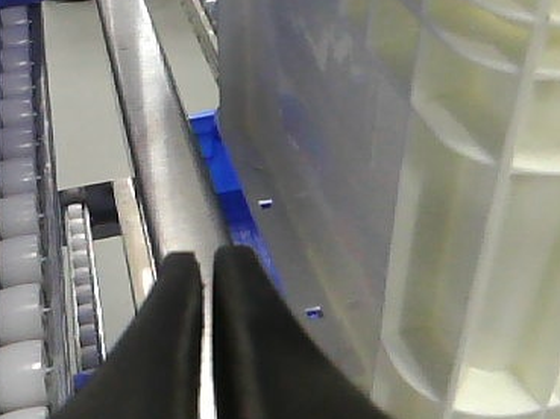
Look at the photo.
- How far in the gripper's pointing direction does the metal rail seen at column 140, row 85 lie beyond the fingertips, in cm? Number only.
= 30.7
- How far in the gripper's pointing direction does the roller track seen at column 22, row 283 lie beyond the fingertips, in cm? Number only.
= 22.7
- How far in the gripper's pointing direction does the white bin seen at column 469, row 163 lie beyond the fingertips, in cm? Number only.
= 7.4
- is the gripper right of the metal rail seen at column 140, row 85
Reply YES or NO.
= YES
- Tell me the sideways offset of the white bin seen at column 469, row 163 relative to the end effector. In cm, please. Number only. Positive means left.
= -6.9
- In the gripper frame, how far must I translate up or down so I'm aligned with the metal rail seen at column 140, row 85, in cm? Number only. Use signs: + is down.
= 7.3
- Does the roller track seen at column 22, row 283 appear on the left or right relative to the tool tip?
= left
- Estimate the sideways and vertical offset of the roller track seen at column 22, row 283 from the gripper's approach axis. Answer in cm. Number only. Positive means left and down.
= [9.2, 15.2]
